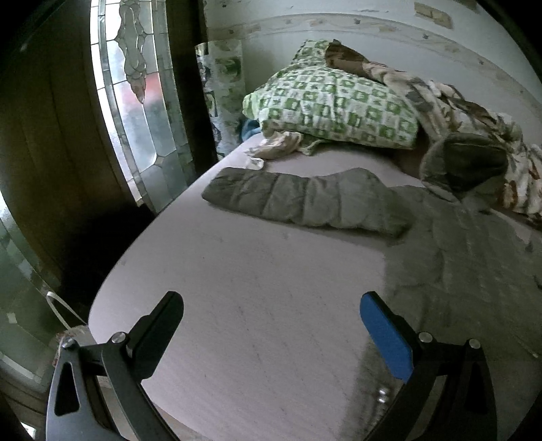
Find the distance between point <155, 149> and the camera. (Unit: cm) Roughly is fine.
Somewhere near 68 centimeters.
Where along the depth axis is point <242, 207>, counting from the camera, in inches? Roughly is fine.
I'd say 15 inches.
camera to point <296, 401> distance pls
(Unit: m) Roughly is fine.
Maybe 0.16 meters.
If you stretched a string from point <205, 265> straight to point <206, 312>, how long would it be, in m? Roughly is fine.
About 0.08 meters, straight-line.
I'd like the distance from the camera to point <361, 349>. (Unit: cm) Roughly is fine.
20 centimeters.
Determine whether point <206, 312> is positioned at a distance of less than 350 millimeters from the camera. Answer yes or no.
yes
